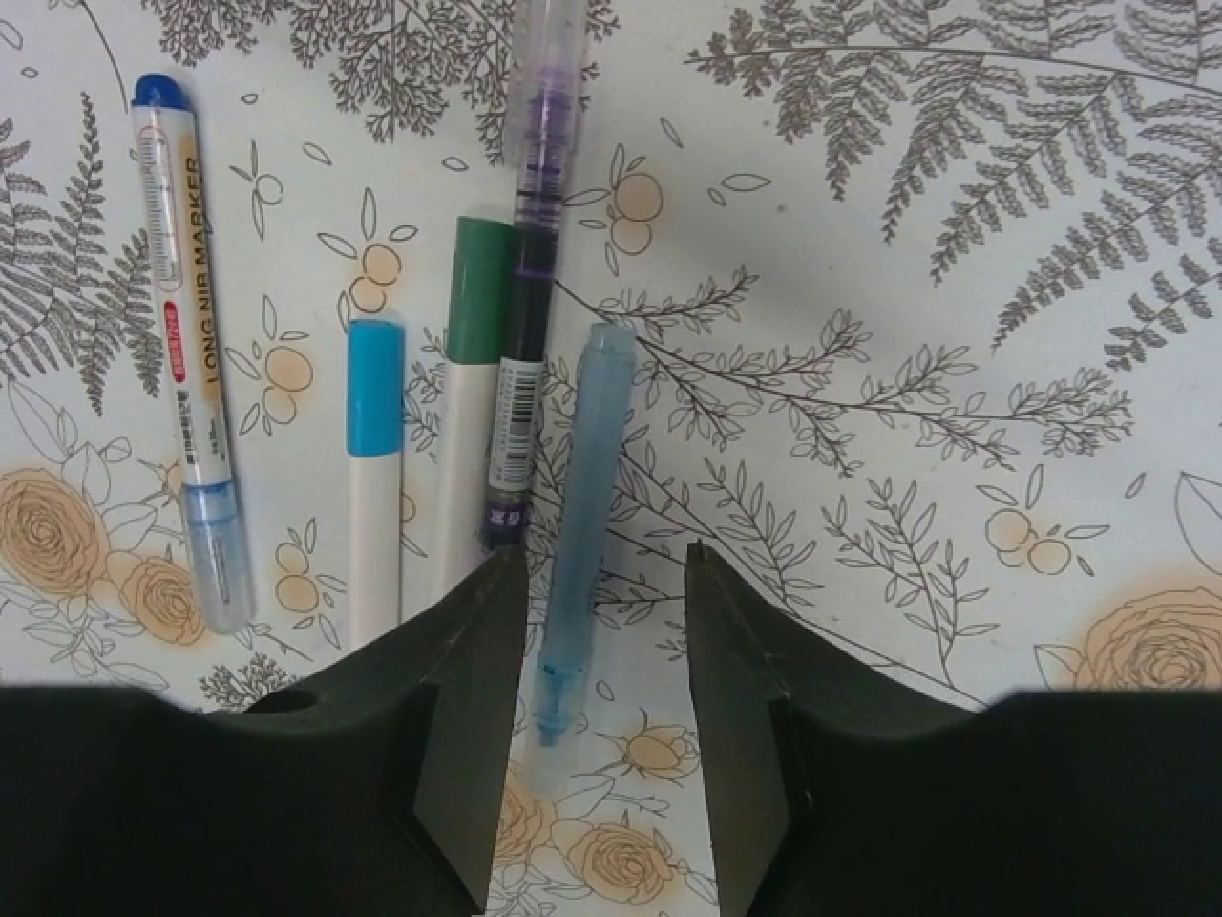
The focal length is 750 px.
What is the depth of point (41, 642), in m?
0.225
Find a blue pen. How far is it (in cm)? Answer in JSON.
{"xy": [608, 362], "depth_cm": 15.5}
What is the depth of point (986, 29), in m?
0.136
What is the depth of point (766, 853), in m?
0.072
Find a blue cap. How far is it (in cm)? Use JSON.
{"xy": [375, 342], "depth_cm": 16.9}
